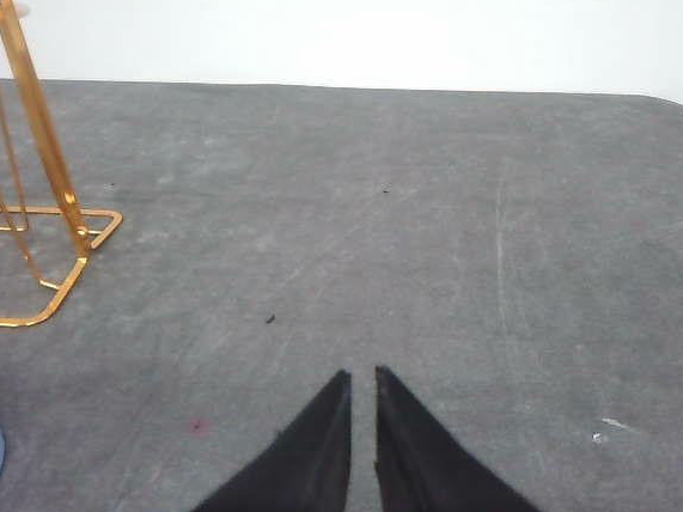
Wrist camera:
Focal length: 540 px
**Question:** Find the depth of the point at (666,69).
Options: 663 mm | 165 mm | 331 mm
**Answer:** 663 mm

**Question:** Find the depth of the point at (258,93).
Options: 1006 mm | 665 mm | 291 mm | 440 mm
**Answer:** 665 mm

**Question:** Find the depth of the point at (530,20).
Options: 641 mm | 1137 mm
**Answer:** 641 mm

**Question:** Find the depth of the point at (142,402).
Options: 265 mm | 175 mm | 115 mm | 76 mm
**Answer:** 265 mm

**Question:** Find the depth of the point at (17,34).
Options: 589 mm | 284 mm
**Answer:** 284 mm

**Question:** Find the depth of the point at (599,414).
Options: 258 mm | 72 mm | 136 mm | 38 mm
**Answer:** 258 mm

